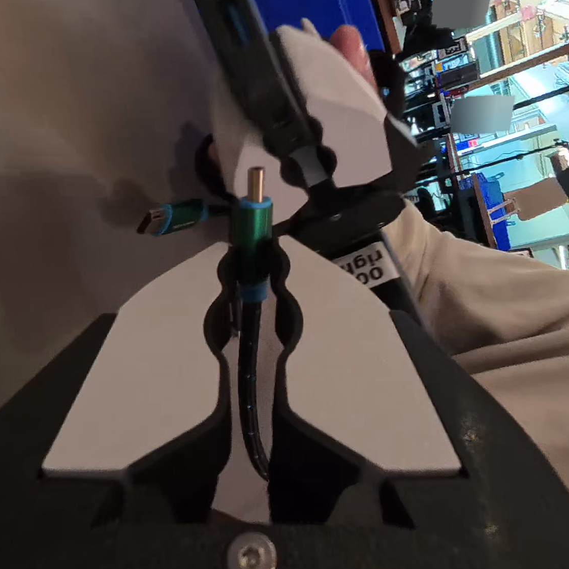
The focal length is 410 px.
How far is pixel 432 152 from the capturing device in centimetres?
356.2

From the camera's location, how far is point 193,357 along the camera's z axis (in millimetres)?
81

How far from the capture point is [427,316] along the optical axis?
1.643 ft

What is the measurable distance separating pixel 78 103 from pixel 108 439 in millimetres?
184

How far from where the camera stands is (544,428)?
0.380 metres

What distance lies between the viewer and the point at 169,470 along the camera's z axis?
66mm

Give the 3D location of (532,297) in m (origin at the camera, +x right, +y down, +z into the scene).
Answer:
(0.268, 0.014, 0.473)

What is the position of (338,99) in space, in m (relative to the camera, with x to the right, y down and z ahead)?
(0.017, -0.062, 0.137)

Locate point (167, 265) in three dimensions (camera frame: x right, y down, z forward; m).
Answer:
(-0.068, -0.011, 0.226)

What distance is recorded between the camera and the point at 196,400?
7.3 cm

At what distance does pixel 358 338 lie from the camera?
89 millimetres

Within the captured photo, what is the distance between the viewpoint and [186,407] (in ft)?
0.235

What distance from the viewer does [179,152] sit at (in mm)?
258
